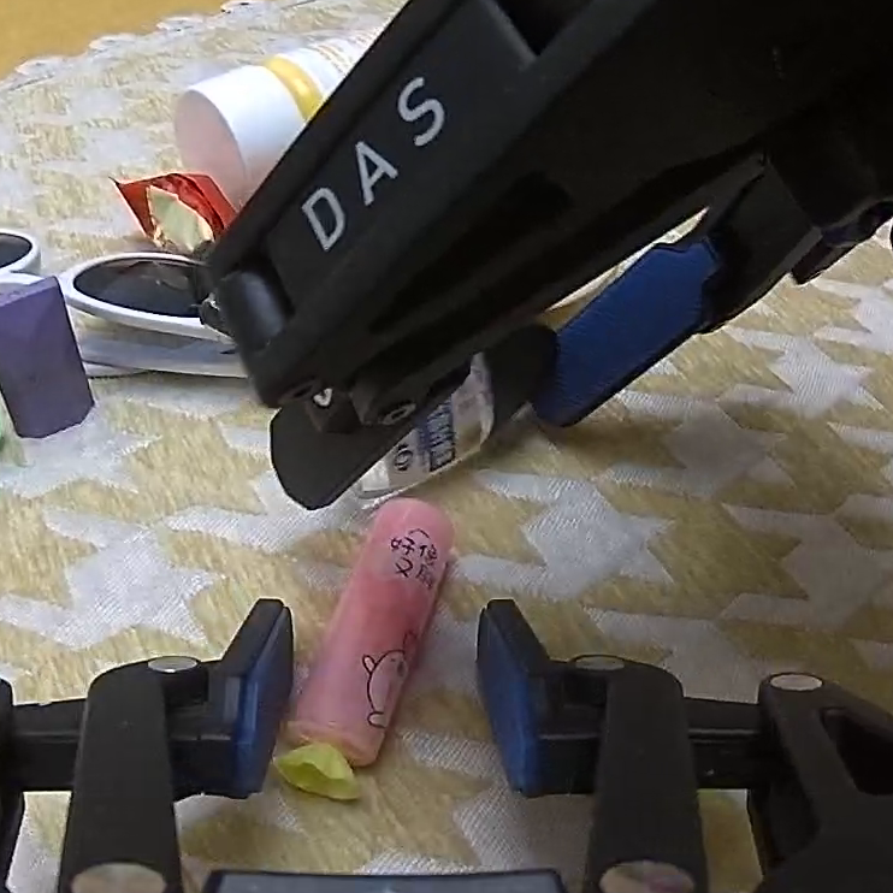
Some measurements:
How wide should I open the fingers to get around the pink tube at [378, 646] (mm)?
17 millimetres
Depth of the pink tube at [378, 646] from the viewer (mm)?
155 millimetres
